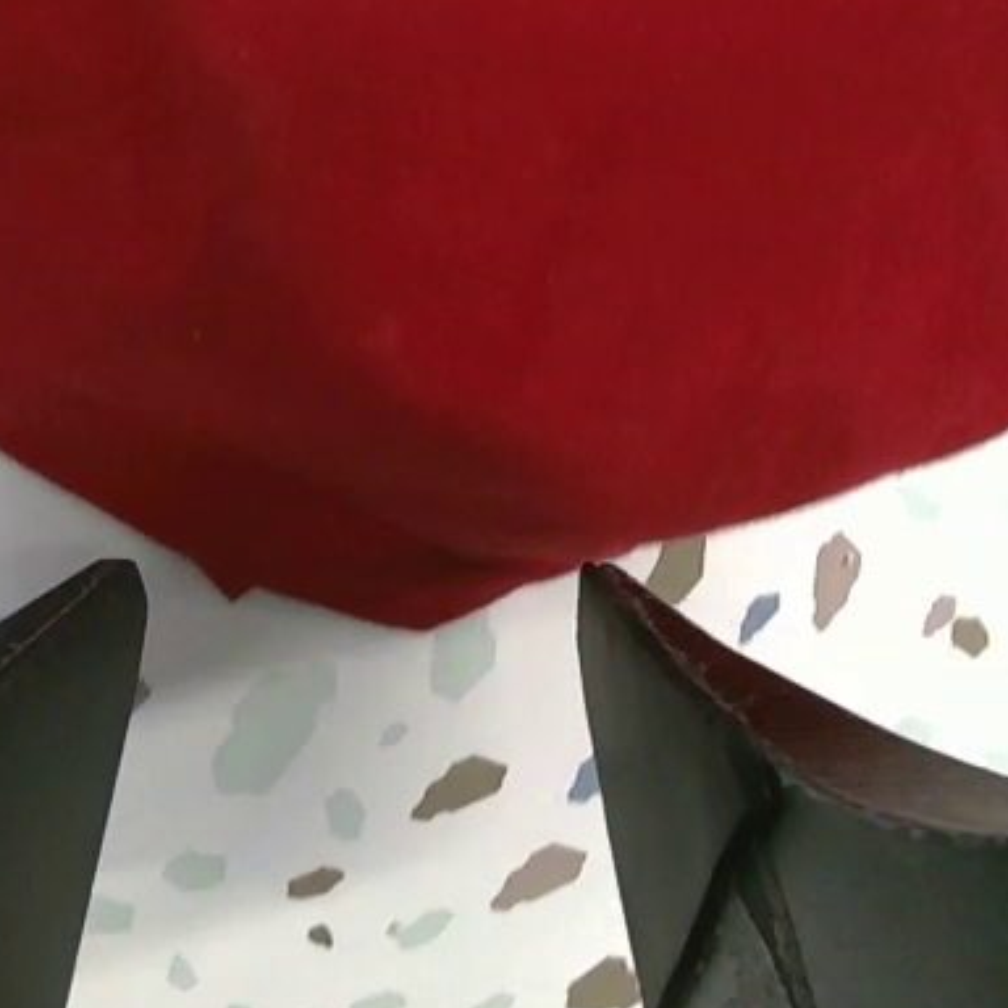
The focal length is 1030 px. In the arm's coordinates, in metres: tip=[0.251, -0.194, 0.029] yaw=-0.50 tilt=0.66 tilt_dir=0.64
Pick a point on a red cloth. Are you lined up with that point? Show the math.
Red cloth: pixel (439, 192)
Where the gripper would land, going straight down: (325, 541)
Error right in the image ≈ 0.018 m
Error up in the image ≈ 0.054 m
Image right, in the arm's axes = (cos(yaw), sin(yaw)) = (cos(-0.50), sin(-0.50)) = (0.878, -0.479)
Image up, in the arm's axes = (-sin(yaw), cos(yaw)) = (0.479, 0.878)
Move = error right * image right + error up * image up = 0.018 * (0.878, -0.479) + 0.054 * (0.479, 0.878) = (0.042, 0.039) m
Target = tip + move = (0.251, -0.194) + (0.042, 0.039) = (0.293, -0.155) m
Length of the move = sqrt(0.042^2 + 0.039^2) = 0.057 m
Lined up (within 0.02 m)? 0.057 >= 0.02, so no
